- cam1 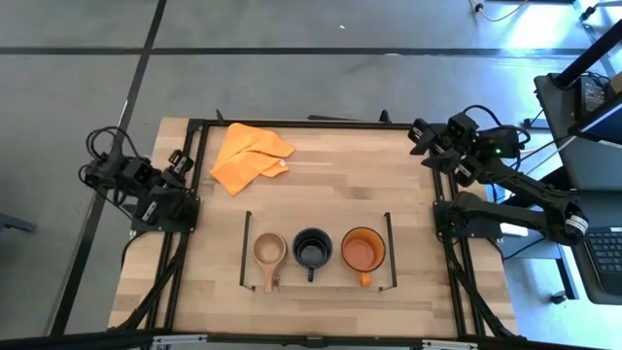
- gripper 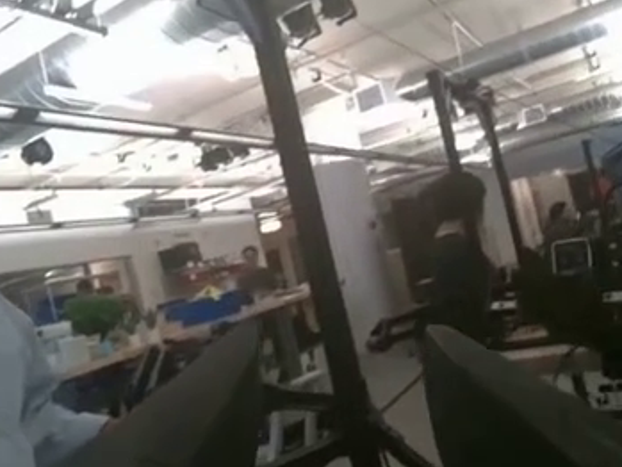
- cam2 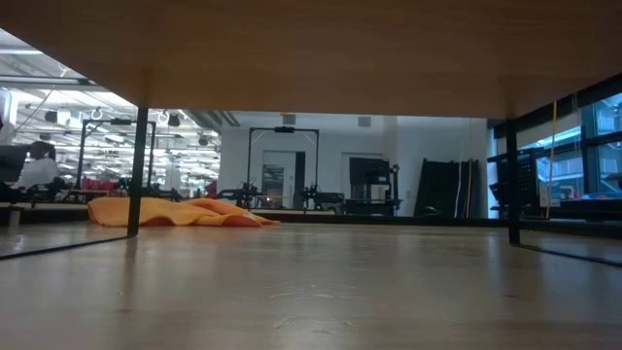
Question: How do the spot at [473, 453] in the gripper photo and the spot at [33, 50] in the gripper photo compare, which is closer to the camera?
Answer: The spot at [473, 453] in the gripper photo sits closer.

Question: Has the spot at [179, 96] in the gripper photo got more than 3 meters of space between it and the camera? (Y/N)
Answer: Y

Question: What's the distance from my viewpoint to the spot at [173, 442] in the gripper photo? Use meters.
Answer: I'd estimate 0.06 meters.

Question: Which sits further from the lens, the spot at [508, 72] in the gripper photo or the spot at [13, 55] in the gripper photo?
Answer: The spot at [508, 72] in the gripper photo sits farther back.

